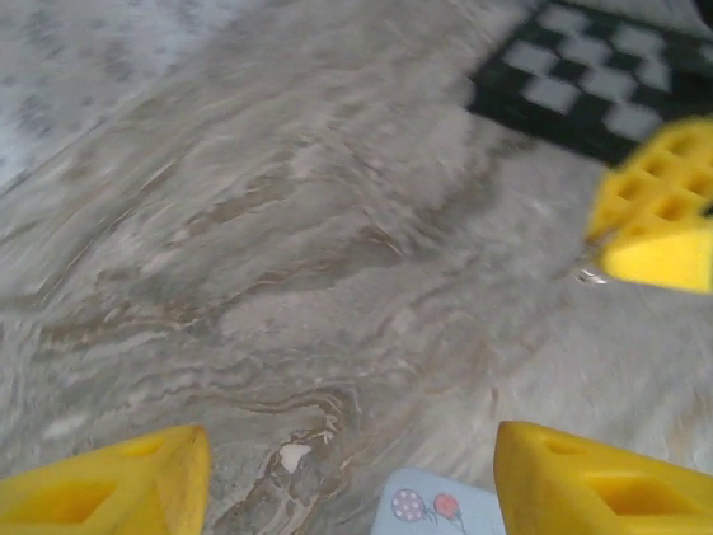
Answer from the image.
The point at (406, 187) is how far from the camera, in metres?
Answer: 0.484 m
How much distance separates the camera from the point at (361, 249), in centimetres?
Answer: 44.7 cm
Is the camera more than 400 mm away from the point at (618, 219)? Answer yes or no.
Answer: No
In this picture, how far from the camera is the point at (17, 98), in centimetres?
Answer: 52.4 cm
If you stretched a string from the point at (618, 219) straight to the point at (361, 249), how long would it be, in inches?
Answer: 11.2 in
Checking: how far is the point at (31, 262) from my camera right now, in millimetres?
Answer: 458 mm
